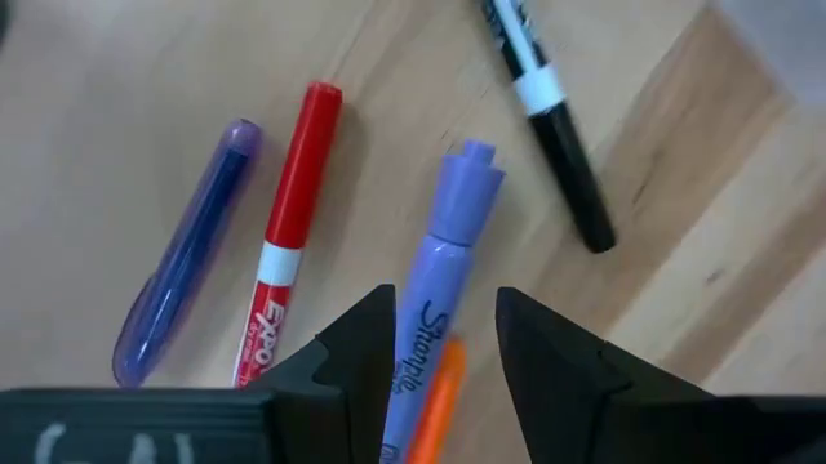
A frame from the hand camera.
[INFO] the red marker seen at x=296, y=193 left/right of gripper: Left.
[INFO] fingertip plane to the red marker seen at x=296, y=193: 18 mm.
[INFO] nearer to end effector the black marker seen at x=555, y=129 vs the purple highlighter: The purple highlighter.
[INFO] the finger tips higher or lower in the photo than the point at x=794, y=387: Higher.
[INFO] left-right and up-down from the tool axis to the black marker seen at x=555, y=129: 29 mm right and 44 mm up.
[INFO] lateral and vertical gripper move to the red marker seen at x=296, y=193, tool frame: 44 mm left and 27 mm up.
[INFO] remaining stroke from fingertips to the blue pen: 15 mm.
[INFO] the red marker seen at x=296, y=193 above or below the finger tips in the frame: Above.
